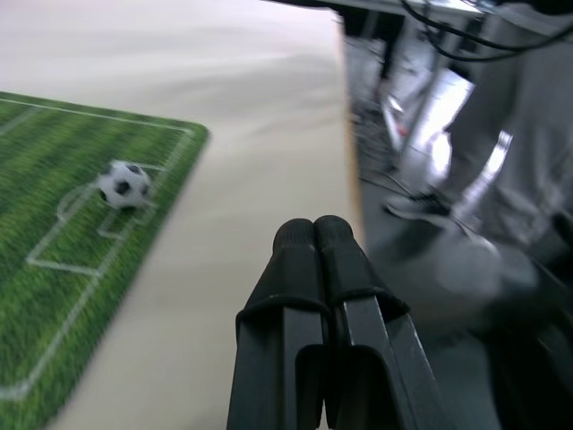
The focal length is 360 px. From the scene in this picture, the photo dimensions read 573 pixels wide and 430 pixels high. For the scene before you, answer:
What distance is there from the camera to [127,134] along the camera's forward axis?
23.9 centimetres

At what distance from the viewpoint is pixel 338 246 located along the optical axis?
8.0 centimetres

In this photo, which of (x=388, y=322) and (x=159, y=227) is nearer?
(x=388, y=322)

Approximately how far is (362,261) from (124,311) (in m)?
0.11

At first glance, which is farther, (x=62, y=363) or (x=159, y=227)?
(x=159, y=227)

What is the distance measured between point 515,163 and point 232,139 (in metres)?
1.07

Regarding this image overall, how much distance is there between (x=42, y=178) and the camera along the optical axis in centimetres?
19.6

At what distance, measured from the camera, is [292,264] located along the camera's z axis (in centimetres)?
7.3

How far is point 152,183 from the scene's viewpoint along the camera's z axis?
0.664ft

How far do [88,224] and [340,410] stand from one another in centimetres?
15.6

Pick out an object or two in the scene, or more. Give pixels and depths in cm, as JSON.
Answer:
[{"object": "soccer ball", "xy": [124, 184], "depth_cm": 18.0}]

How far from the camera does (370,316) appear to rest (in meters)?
0.06

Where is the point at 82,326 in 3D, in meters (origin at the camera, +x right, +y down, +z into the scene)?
(-0.077, 0.042, 0.133)

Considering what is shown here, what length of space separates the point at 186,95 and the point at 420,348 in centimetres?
28.3

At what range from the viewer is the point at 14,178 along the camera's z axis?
0.634 ft

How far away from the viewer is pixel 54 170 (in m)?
0.20

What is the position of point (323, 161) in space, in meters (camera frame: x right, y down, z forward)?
(0.025, -0.037, 0.241)

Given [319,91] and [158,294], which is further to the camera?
[319,91]
